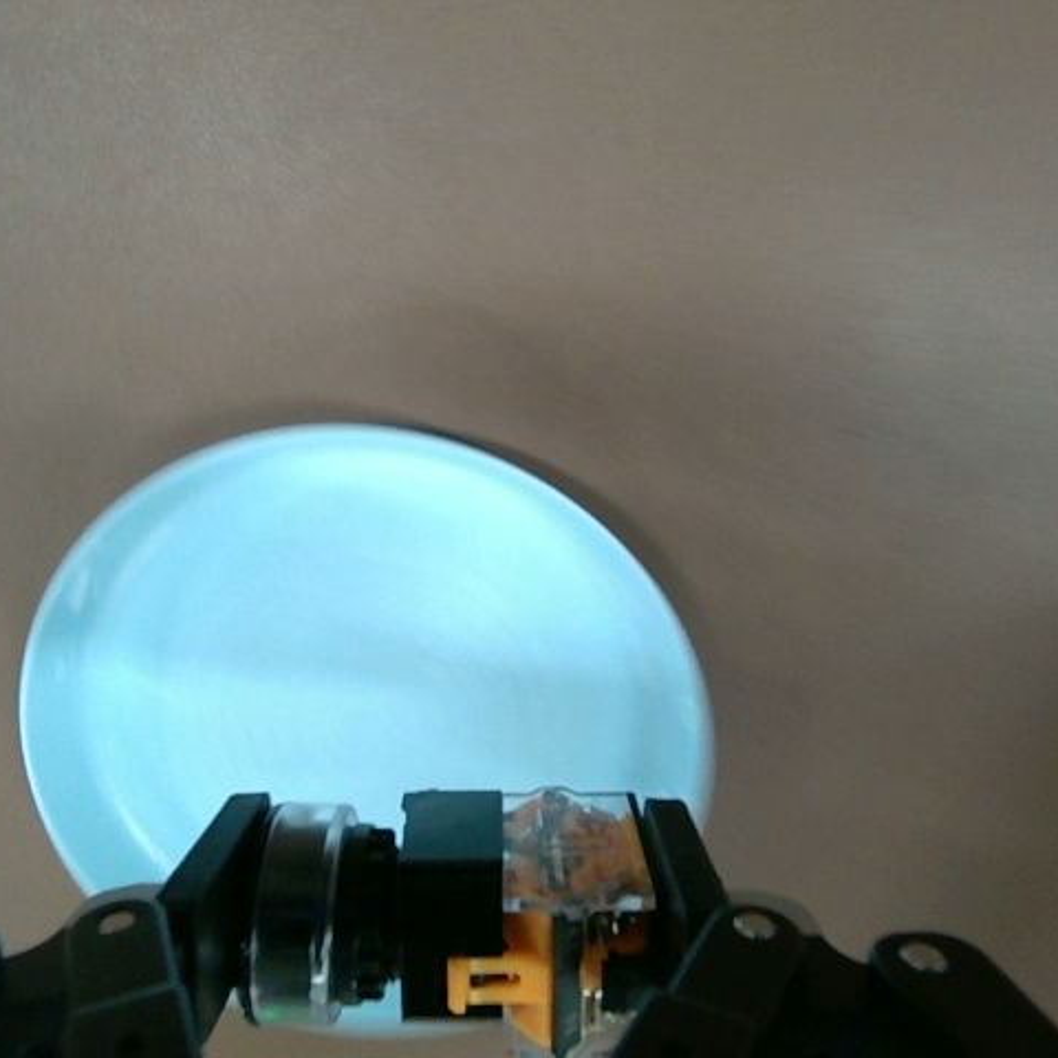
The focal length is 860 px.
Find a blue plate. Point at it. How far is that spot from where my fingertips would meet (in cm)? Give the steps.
Where the fingertips would meet: pixel (455, 861), depth ≈ 16.4 cm
Blue plate: pixel (349, 638), depth ≈ 23.1 cm
Ahead = object depth - fingertip depth = 23.1 - 16.4 = 6.7 cm
Right of the fingertips ≈ -3.3 cm
Down from the fingertips ≈ -3.5 cm
Straight-line distance = √(ahead² + right² + down²) = √(6.7² + (-3.3)² + (-3.5)²) = 8.2 cm
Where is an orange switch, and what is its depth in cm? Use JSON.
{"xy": [534, 904], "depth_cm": 12.4}
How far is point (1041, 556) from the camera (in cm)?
23.1
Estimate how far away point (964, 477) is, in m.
0.22
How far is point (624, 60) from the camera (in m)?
0.19
